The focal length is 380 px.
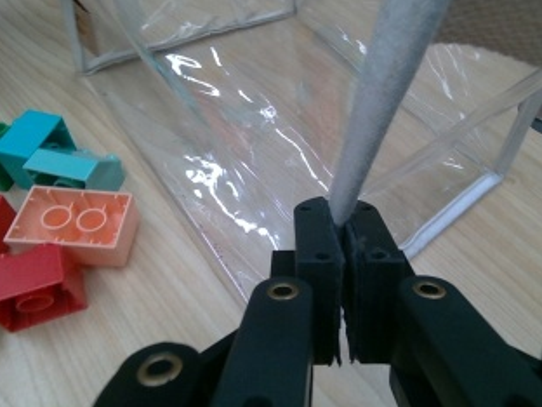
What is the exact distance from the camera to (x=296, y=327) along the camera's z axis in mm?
61

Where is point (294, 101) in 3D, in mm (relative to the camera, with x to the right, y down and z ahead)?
(18, -77, 285)

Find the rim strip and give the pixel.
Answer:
(376, 105)

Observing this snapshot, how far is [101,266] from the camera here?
0.20 meters

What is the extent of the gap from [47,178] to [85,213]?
3.3cm

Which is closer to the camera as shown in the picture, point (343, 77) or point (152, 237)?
point (152, 237)

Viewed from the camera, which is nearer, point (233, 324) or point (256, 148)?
point (233, 324)

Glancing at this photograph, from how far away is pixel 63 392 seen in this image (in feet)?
0.54

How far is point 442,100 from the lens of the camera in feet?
1.01

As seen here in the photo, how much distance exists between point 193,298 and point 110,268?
45mm

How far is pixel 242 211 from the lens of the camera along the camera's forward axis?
22.4 centimetres

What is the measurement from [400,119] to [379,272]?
0.781 feet

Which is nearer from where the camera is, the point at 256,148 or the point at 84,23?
the point at 256,148

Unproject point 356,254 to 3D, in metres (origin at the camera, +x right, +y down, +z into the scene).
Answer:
(0.019, 0.011, 0.082)

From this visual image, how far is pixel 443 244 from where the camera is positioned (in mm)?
223

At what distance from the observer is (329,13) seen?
1.212 feet

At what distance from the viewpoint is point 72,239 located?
0.19 m

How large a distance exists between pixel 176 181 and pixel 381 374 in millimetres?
155
